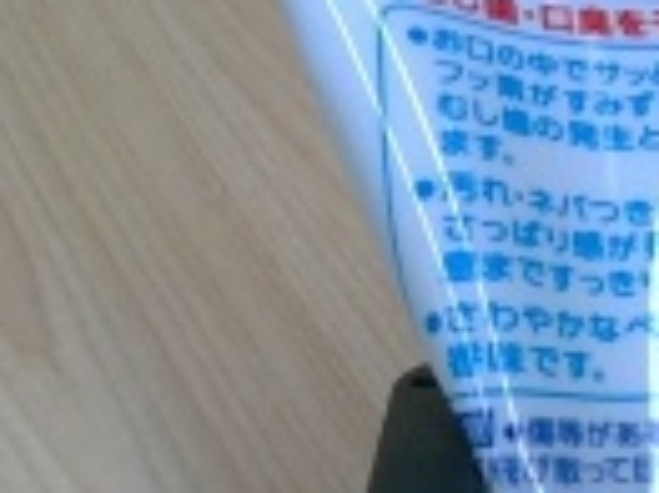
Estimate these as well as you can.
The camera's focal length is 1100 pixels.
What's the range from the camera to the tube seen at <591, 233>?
8.0cm
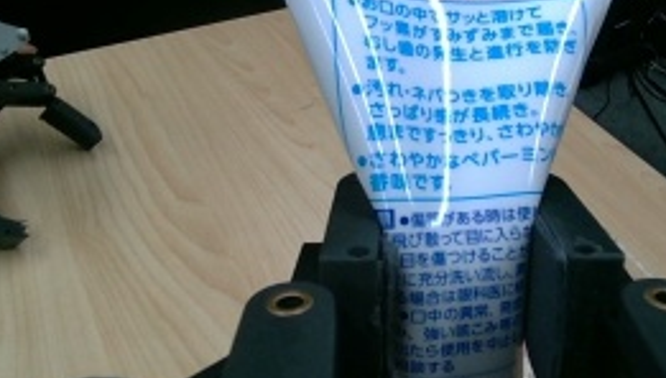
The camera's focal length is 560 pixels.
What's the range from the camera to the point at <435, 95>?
8.2cm
